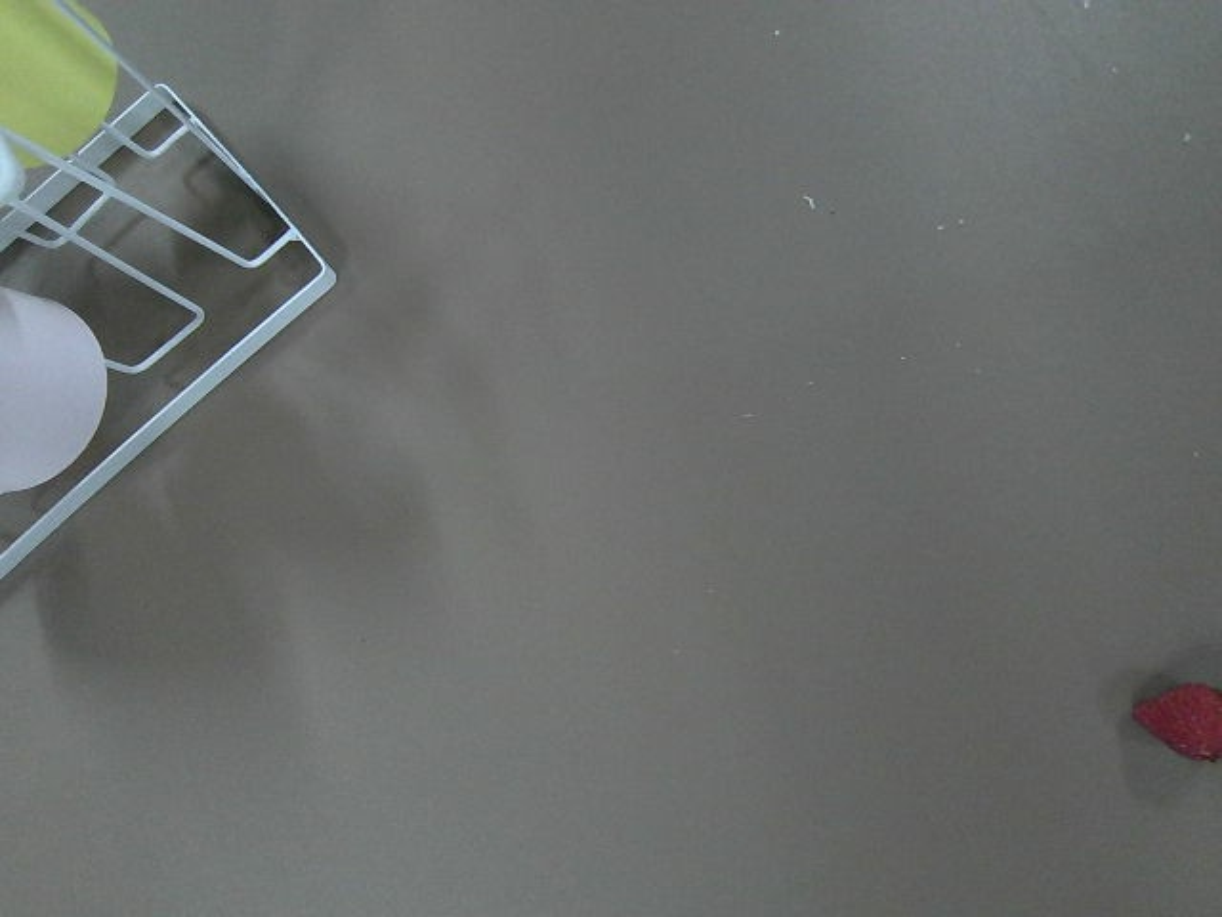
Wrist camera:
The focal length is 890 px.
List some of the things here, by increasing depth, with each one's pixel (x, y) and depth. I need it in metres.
1. white cup: [12, 174]; 0.283 m
2. white cup: [52, 365]; 0.323 m
3. yellow-green cup: [58, 86]; 0.335 m
4. red strawberry: [1186, 719]; 0.354 m
5. white wire dish rack: [155, 234]; 0.436 m

